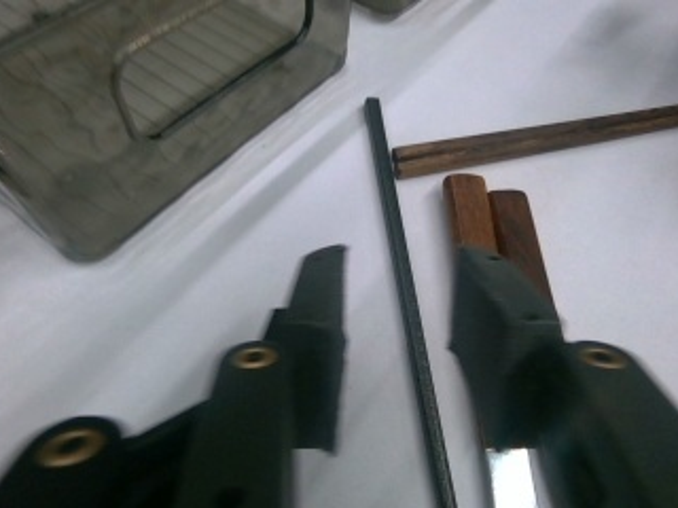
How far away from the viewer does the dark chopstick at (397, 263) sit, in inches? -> 6.5
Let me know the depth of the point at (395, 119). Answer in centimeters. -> 20.4
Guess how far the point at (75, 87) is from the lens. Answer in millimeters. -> 115
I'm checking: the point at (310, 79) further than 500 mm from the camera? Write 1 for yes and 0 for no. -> 0
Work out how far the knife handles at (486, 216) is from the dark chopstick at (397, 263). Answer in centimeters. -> 3.6
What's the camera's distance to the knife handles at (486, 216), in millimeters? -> 164
